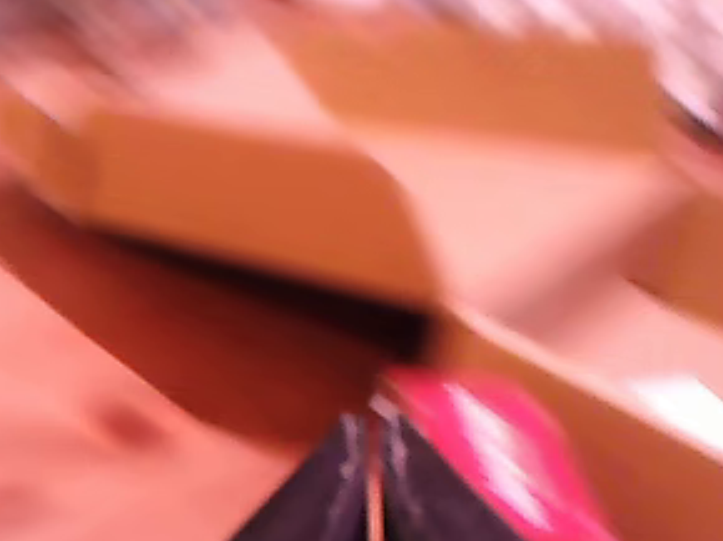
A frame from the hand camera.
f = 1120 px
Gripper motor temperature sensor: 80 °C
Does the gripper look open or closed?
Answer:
It looks nearly closed, with only a thin gap between the fingers.
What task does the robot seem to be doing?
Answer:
It seems to be picking up or placing a shiny pinkish-red object beside an orange-brown, box-like structure, though the blur makes it hard to be sure.
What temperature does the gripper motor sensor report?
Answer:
80 °C
Depth estimate for the spot at (245, 183), please. Measure in mm. Tell me briefly.
Answer:
Around 406mm.
the depth at the spot at (532, 484)? Measure in mm. Tell me briefly.
Answer:
Looks like 307mm.
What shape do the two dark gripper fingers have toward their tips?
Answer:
They taper to narrow points.
